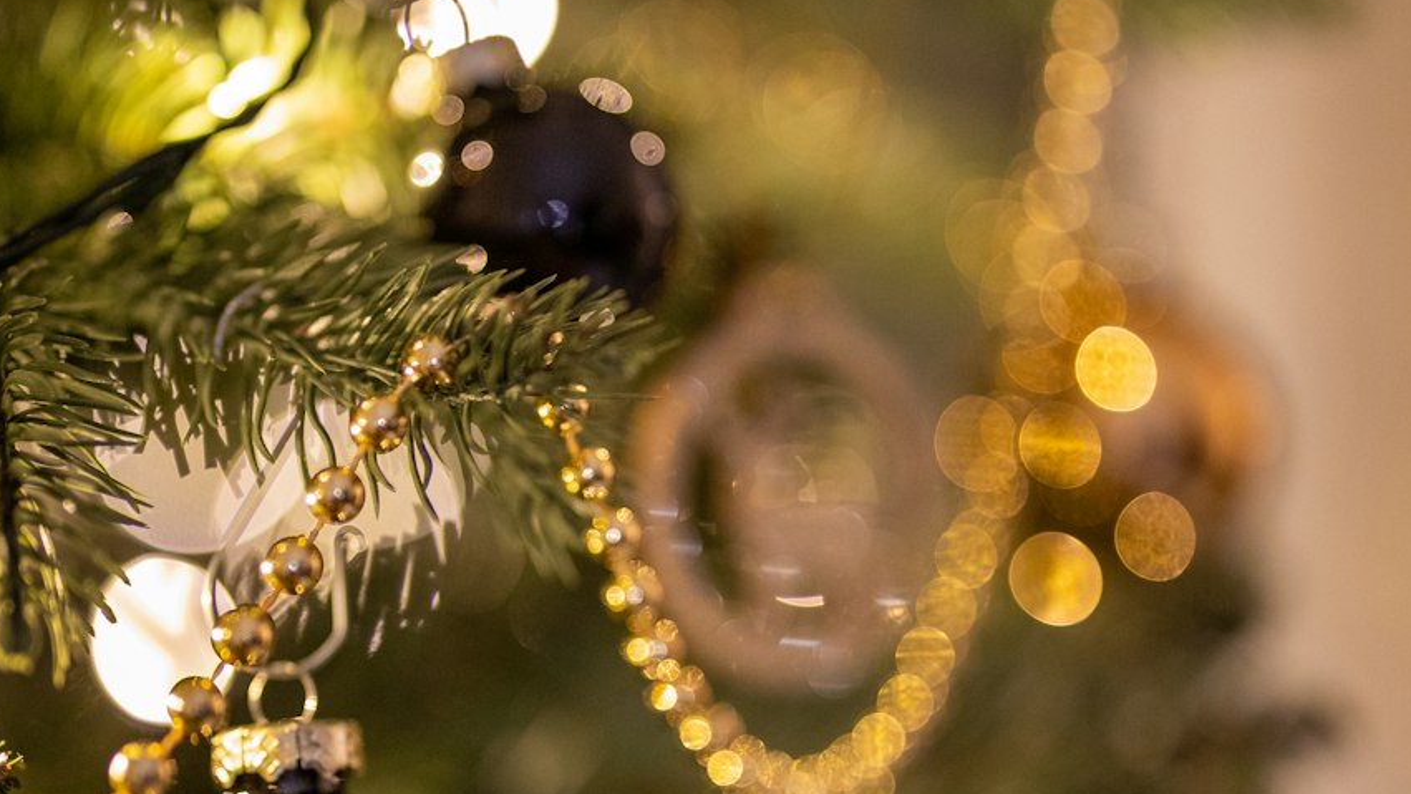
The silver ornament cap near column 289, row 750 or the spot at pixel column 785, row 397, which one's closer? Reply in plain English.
Of the spot at pixel column 785, row 397 and the silver ornament cap near column 289, row 750, nearest the camera position is the silver ornament cap near column 289, row 750.
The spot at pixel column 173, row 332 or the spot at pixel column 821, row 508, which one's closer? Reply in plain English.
Of the spot at pixel column 821, row 508 and the spot at pixel column 173, row 332, nearest the camera position is the spot at pixel column 173, row 332.
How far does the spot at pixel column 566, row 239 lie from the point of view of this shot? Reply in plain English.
Along the camera's viewing axis, the spot at pixel column 566, row 239 is 0.335 m out.
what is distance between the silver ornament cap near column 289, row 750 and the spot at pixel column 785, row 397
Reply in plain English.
Straight-line distance, the silver ornament cap near column 289, row 750 to the spot at pixel column 785, row 397: 0.153 m.
